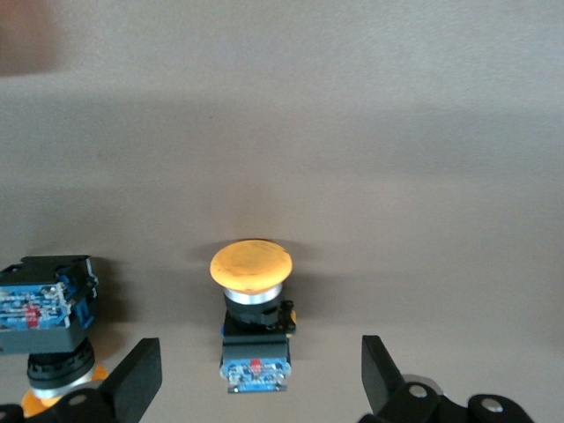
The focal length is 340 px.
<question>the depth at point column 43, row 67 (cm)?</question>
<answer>Close to 14.5 cm.</answer>
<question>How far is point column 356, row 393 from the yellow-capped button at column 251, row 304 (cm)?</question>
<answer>roughly 11.9 cm</answer>
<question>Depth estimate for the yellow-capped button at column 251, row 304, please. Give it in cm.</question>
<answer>Close to 15.9 cm.</answer>
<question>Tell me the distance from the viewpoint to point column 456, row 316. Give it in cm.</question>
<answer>20.6 cm, roughly.</answer>
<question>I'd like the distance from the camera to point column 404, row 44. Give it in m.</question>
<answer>0.150 m, roughly.</answer>
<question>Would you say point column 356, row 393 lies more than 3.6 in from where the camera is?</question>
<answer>Yes</answer>
